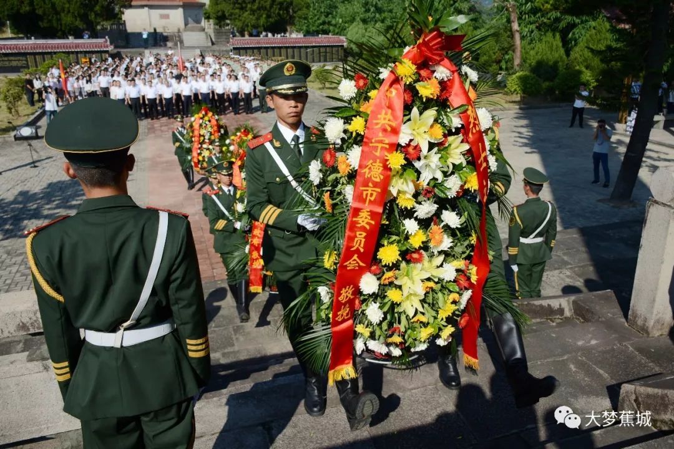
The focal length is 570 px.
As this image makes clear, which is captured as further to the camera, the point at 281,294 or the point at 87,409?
the point at 281,294

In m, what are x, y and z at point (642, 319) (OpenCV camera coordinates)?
(2.57, 0.80, 4.76)

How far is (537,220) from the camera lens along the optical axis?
19.4 ft

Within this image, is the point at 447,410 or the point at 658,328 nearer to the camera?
the point at 447,410

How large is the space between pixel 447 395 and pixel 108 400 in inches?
87.6

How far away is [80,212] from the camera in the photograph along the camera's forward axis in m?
2.44

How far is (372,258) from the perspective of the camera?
127 inches

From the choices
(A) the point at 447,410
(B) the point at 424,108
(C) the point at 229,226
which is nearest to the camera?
(B) the point at 424,108

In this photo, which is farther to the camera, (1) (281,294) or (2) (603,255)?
(2) (603,255)

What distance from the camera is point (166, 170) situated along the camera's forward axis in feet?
46.8

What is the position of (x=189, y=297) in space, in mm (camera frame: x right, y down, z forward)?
(-672, 331, 2576)

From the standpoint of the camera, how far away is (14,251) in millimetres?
9367

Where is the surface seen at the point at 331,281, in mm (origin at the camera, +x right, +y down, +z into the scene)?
(-36, 348, 3445)

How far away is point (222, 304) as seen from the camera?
6633 millimetres

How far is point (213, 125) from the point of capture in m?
10.8

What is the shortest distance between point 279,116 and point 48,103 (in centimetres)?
1862

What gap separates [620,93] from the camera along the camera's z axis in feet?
35.7

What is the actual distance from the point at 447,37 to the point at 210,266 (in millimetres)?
6149

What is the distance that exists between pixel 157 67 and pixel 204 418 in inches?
1029

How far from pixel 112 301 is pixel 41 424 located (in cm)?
199

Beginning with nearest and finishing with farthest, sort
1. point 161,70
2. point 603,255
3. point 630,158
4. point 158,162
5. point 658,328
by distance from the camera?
point 658,328 → point 603,255 → point 630,158 → point 158,162 → point 161,70

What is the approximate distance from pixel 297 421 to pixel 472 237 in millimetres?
1614

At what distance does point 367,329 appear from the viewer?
3.28 metres
